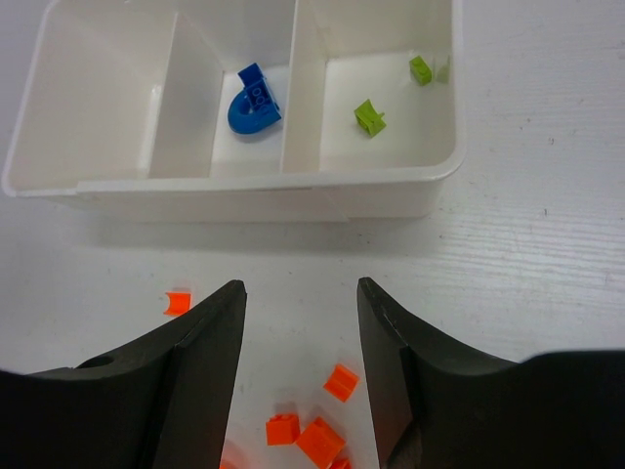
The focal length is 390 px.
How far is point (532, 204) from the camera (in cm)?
22.6
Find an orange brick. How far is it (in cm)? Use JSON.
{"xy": [283, 427], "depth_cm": 22.8}
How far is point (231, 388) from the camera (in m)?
0.12
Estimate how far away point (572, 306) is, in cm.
20.9
